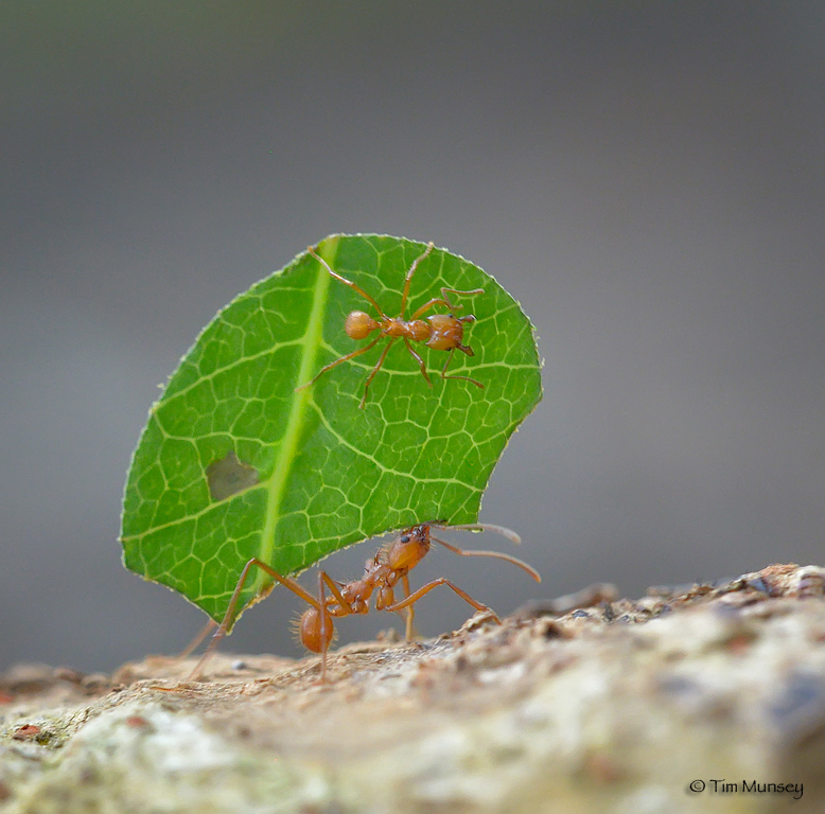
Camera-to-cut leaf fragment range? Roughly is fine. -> ~4 centimetres
